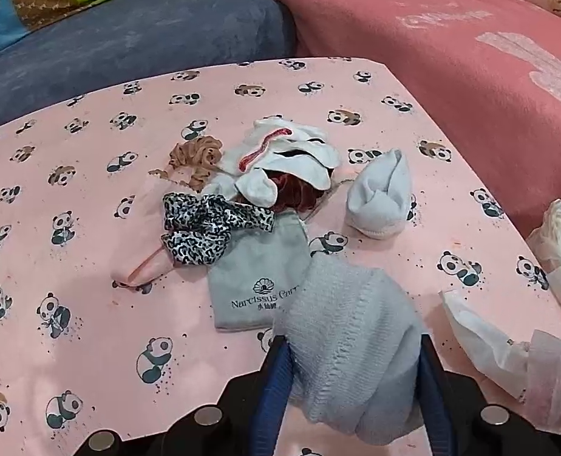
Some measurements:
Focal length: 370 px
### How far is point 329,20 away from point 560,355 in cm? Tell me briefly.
Looks like 62.9 centimeters.

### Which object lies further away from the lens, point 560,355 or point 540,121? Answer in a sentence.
Point 540,121 is farther.

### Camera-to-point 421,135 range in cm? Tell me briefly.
35.9 centimeters or so.

